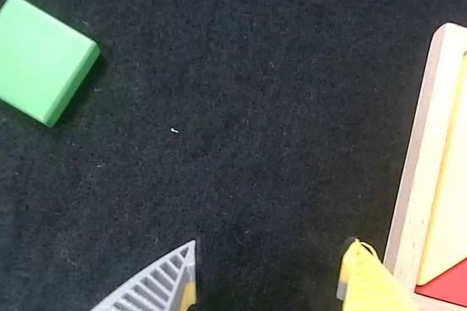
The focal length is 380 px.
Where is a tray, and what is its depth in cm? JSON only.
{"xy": [415, 209], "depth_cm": 15.0}
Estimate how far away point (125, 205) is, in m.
0.146
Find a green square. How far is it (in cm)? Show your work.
Pixel: (31, 59)
Edge pixels: (6, 102), (55, 18)
Apparent span = sqrt((55 - 6)^2 + (102 - 18)^2) = 97 px
Actual span ≈ 3.6 cm
Distance = focal length * actual span / apparent span = 380 * 3.6 / 97 = 14.1 cm
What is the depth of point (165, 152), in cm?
14.9
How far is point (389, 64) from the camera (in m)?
0.162
